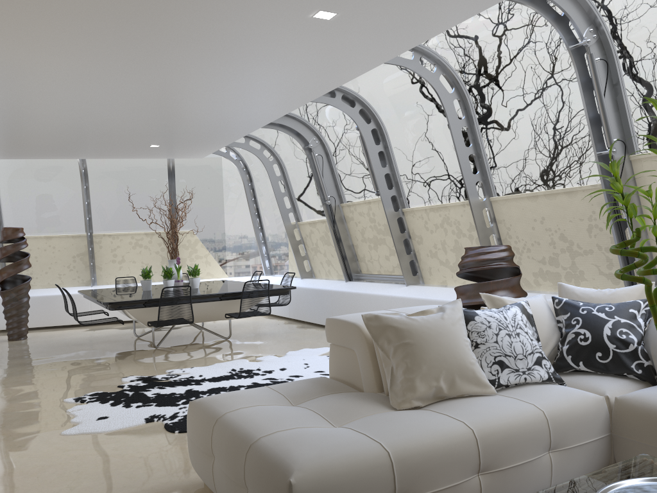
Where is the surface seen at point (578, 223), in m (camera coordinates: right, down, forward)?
(2.30, -0.21, 5.24)

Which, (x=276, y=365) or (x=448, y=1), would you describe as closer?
(x=448, y=1)

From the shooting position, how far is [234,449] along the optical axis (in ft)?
8.45

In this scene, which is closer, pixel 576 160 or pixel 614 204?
pixel 614 204

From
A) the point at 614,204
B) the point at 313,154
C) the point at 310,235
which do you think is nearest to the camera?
the point at 614,204

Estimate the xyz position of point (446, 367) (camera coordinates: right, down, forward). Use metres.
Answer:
(0.60, 0.62, 2.91)

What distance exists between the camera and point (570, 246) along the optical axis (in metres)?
5.40

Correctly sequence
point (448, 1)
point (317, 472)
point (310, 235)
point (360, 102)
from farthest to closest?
point (310, 235), point (360, 102), point (448, 1), point (317, 472)

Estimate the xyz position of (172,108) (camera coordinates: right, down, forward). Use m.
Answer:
(-1.73, -1.53, 6.34)

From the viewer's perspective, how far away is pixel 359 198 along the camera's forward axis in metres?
8.28

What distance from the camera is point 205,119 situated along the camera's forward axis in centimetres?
690

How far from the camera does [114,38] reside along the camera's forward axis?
4.21 metres

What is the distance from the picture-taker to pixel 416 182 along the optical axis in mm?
7086

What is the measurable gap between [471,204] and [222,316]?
3.85m

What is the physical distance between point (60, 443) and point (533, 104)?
4.84m

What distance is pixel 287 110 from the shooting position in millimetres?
6636

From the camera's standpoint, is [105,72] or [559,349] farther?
[105,72]

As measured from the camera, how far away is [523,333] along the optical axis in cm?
321

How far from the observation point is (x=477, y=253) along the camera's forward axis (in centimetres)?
506

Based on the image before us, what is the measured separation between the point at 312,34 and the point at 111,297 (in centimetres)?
461

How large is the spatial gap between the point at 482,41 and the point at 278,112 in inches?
98.2

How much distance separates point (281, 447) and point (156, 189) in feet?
30.6

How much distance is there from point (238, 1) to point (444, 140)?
3.37m
